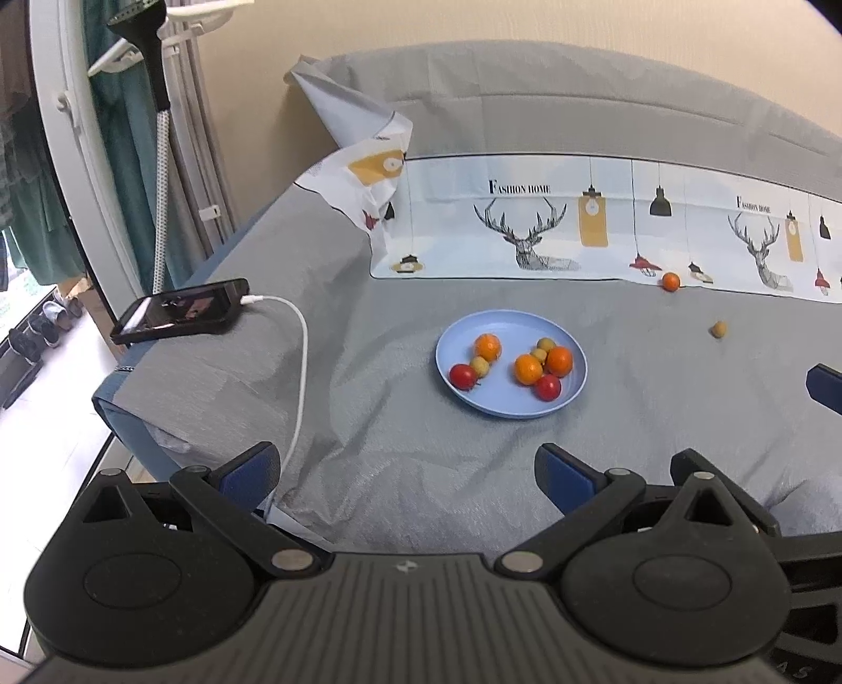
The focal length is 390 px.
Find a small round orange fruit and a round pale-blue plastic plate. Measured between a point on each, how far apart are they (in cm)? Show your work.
Small round orange fruit: at (527, 366), depth ≈ 46.2 cm
Round pale-blue plastic plate: at (498, 395), depth ≈ 46.6 cm
Offset across the image ≈ 4.9 cm
Depth offset = 46.6 - 46.2 = 0.4 cm
Distance = sqrt(offset across the image^2 + depth offset^2) = sqrt(4.9^2 + 0.4^2) = 4.9 cm
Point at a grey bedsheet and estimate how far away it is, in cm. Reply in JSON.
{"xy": [393, 466], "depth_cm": 38.8}
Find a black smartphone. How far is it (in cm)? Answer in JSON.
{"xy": [209, 307], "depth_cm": 34.4}
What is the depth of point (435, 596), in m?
0.052
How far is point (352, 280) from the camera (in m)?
0.577
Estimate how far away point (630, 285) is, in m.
0.629
